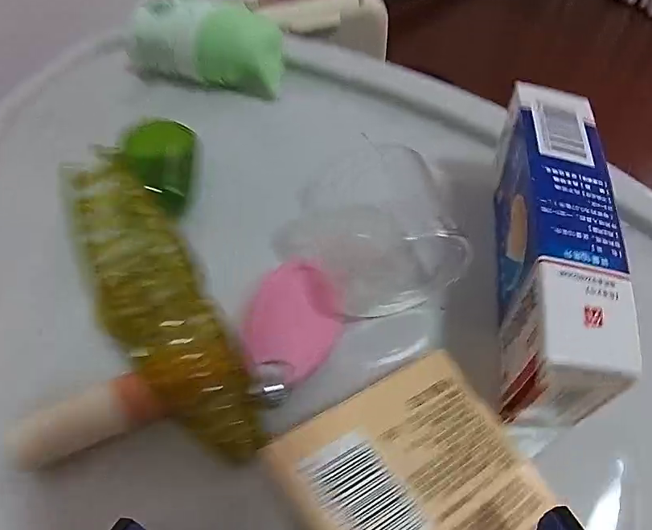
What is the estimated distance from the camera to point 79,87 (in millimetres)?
274

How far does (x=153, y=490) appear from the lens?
0.14 m

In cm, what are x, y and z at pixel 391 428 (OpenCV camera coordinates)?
(1.8, 4.4, 12.9)

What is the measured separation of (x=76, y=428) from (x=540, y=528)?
142mm

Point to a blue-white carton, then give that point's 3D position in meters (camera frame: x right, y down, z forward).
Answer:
[564,278], at (0.064, 0.001, 0.122)

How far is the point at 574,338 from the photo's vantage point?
11.3 cm

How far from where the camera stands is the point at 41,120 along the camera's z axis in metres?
0.26

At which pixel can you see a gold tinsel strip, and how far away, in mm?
(162, 302), 137 mm

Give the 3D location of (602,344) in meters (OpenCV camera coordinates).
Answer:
(0.071, 0.017, 0.112)

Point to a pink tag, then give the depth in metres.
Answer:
[291,322], 0.164 metres

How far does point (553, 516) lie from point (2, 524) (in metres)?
0.18

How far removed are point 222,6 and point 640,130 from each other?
989 mm

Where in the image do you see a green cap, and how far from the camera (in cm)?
(162, 158), 19.6 cm

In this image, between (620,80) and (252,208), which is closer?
(252,208)

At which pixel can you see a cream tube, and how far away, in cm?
(74,427), 14.2 cm

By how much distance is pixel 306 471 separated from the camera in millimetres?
120

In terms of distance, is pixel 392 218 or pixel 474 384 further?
pixel 392 218

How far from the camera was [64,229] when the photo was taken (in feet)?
0.67

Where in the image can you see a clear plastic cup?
(379, 246)

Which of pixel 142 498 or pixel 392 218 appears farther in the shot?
pixel 392 218

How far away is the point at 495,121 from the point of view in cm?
22.9

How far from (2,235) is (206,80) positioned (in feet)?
0.41

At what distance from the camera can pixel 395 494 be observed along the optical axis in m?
0.12
